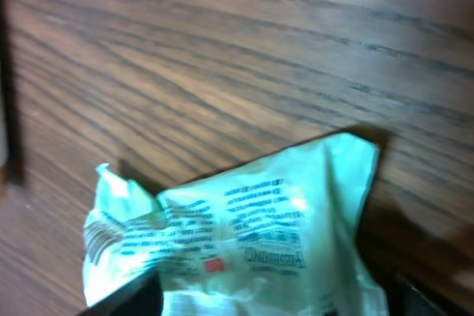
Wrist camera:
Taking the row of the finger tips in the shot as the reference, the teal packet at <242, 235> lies above it.
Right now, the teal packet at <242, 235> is 19 mm from the gripper tips.
